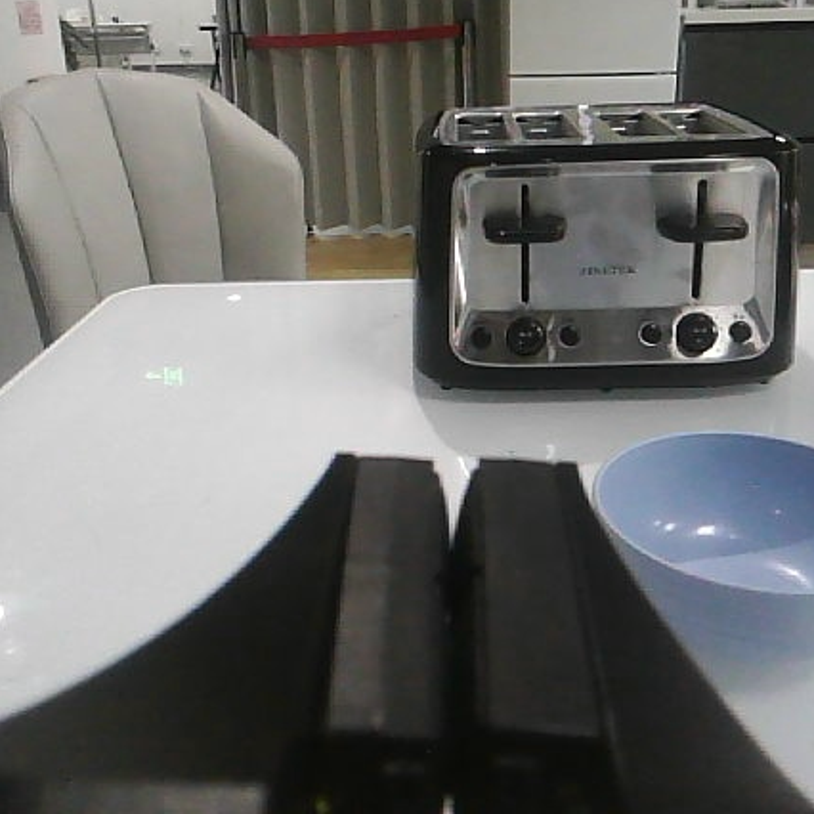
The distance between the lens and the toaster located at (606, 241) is 24.7 inches.
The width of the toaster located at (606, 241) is 10.0 inches.
